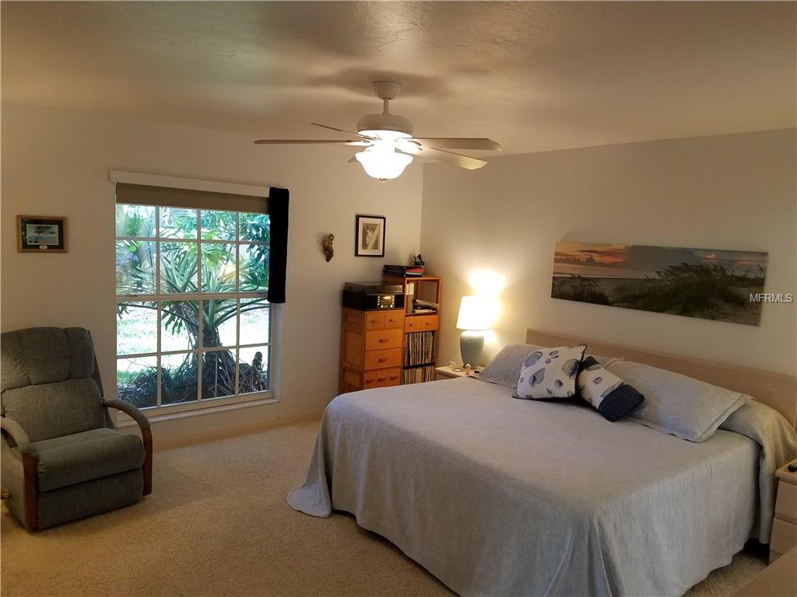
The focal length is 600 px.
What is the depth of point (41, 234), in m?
3.878
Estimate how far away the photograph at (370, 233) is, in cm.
563.8
